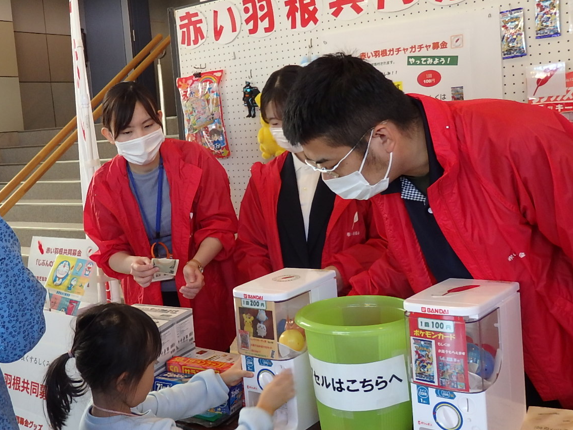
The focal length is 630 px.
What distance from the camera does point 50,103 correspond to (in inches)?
303

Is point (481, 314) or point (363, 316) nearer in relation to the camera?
point (481, 314)

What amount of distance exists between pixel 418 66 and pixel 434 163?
1.20 metres

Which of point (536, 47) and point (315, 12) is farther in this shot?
point (315, 12)

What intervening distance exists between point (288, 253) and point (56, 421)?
0.97m

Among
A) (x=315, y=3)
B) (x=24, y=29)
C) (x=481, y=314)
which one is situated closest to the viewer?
(x=481, y=314)

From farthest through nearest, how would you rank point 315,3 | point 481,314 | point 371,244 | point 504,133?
point 315,3 → point 371,244 → point 504,133 → point 481,314

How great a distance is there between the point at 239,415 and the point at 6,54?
22.4ft

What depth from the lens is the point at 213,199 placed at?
2.36 meters

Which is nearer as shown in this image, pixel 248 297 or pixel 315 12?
pixel 248 297

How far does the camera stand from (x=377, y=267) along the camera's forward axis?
166 centimetres

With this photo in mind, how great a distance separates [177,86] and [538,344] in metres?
2.28

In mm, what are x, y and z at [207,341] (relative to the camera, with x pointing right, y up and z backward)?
(-300, -472, -2363)

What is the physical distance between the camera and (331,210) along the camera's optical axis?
2.11 metres

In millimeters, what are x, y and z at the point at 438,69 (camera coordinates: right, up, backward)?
(564, 548, -2435)

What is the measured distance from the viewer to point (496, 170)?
135 centimetres

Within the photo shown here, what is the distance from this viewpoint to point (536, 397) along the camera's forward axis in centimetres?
151

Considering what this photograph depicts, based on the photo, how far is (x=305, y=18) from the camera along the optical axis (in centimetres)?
273

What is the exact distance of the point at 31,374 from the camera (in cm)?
219

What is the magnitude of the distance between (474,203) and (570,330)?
0.32 metres

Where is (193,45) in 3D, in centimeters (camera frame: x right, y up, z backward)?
(-46, 84, -308)

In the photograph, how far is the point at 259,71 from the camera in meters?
2.88

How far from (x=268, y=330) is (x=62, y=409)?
568 mm
